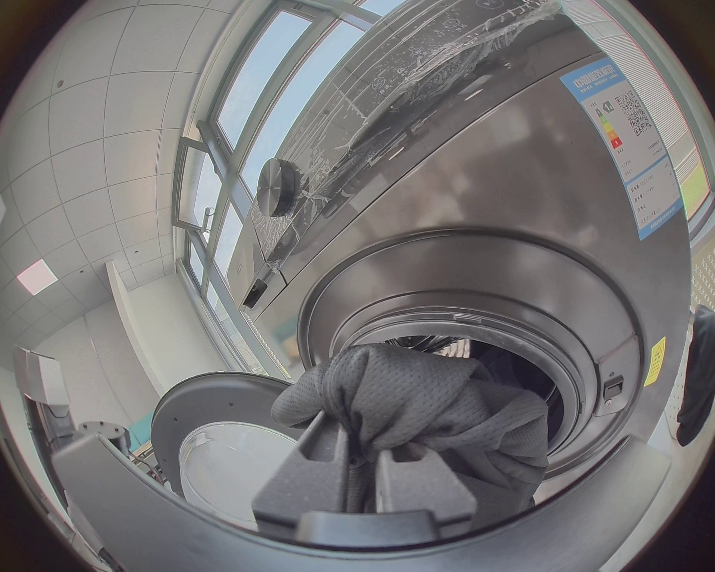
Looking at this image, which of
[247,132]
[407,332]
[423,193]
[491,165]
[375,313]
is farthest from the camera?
[247,132]

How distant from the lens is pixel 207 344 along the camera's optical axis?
9.494ft

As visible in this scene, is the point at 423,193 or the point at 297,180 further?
the point at 297,180

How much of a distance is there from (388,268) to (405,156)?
87 mm

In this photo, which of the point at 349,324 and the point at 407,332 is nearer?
the point at 407,332

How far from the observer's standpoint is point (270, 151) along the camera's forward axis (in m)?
1.149

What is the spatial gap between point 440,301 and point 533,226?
0.289 ft

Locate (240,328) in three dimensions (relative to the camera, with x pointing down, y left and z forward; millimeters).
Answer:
(571, 1562, 2285)

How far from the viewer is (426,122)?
9.3 cm

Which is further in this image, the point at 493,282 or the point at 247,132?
the point at 247,132

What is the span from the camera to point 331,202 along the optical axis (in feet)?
0.497

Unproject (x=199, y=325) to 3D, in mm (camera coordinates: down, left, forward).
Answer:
(744, 2952, 2913)

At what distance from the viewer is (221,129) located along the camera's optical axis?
1.275m

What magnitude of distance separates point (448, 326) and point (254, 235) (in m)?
0.248

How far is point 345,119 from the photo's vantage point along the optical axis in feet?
0.374

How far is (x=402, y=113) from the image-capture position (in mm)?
94

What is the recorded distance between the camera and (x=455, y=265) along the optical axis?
5.19 inches

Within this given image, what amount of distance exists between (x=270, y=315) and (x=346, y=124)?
284mm

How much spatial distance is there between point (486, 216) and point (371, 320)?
141 mm

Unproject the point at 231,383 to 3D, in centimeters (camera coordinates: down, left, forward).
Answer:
(16.2, 20.9, 26.2)

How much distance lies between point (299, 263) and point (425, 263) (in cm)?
13.2

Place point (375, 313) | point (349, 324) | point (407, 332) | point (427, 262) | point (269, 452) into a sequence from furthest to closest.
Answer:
point (269, 452) → point (349, 324) → point (375, 313) → point (407, 332) → point (427, 262)

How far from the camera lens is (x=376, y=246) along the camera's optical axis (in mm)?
153
